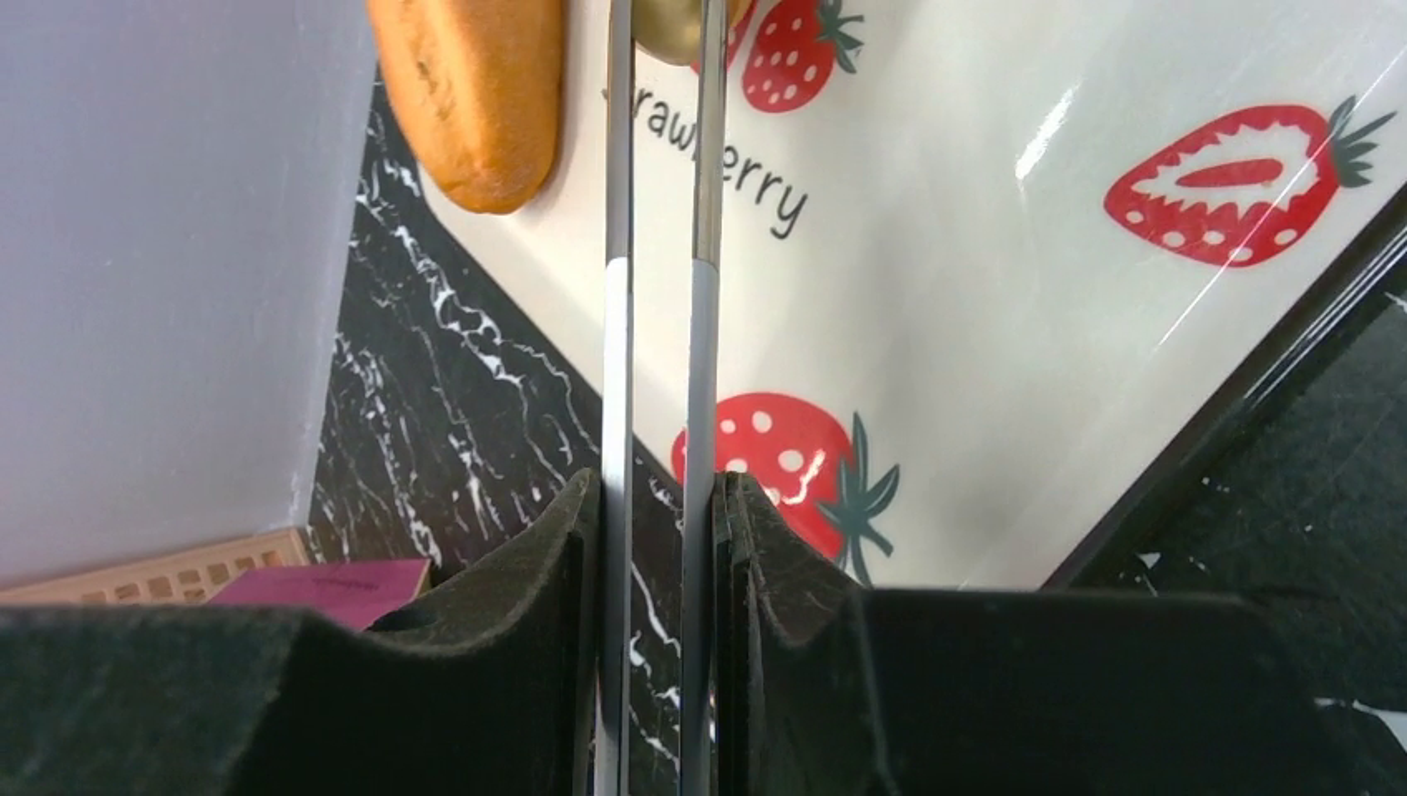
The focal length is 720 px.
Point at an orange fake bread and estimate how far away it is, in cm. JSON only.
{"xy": [472, 50], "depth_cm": 25.4}
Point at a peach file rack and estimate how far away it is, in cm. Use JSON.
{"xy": [178, 579], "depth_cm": 59.4}
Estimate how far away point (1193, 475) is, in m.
0.14
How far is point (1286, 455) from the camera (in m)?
0.14
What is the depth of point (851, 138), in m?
0.20
